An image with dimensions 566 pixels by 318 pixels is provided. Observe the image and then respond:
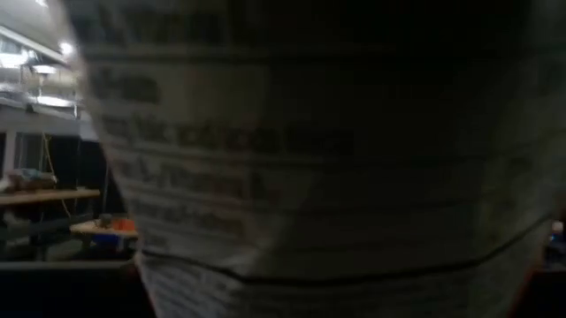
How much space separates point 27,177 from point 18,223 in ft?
1.978

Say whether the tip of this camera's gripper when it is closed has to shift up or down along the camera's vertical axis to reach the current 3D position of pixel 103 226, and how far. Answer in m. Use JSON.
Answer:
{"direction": "down", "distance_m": 0.649}

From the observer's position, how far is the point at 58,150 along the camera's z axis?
13.534 ft

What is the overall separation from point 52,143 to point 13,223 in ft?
4.759

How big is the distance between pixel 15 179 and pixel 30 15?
1815 mm

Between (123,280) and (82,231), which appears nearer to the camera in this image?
(123,280)

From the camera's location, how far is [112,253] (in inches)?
110.90

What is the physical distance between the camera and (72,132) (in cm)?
443.3

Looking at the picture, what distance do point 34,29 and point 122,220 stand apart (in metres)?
2.157

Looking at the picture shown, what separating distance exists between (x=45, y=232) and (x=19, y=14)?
7.473 ft

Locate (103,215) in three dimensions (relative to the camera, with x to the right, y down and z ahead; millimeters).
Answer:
(-2067, 619, 3243)

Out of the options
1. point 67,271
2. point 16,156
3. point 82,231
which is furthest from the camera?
point 16,156

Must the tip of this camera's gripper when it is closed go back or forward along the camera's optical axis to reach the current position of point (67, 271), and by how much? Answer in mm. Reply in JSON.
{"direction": "back", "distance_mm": 75}

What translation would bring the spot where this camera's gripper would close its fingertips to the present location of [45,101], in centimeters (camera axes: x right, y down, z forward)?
(-351.5, -90.9, 403.8)

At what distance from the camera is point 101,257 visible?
8.938ft

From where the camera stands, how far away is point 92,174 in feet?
14.309

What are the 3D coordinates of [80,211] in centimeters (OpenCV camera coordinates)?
(-267.8, 65.1, 370.7)

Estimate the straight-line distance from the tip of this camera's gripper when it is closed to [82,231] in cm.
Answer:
343.9

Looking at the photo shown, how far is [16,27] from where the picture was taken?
2802 mm

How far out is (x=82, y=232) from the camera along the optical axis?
2805 mm

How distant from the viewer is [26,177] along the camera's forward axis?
133.04 inches

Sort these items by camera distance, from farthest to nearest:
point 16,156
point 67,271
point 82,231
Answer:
point 16,156
point 82,231
point 67,271

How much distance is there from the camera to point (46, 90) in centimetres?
400.3

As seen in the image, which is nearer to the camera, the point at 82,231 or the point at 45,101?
the point at 82,231

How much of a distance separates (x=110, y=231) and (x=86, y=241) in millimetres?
692

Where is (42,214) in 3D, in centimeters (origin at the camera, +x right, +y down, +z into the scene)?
(-285.1, 61.6, 332.5)

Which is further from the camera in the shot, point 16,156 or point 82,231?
point 16,156
